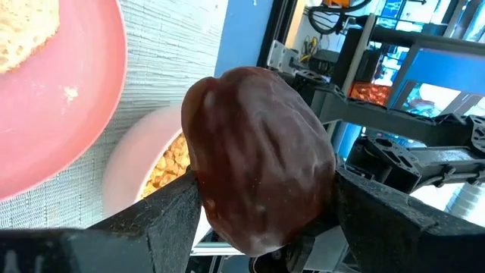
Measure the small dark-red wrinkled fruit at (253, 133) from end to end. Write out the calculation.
Physical size ≈ 7.2 cm
Edges: (233, 69), (288, 242)
Size in pixels = √((288 - 233)² + (242 - 69)²) = 182 px
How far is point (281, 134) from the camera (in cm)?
9.2
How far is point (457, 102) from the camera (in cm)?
69.3
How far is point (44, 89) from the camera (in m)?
0.18
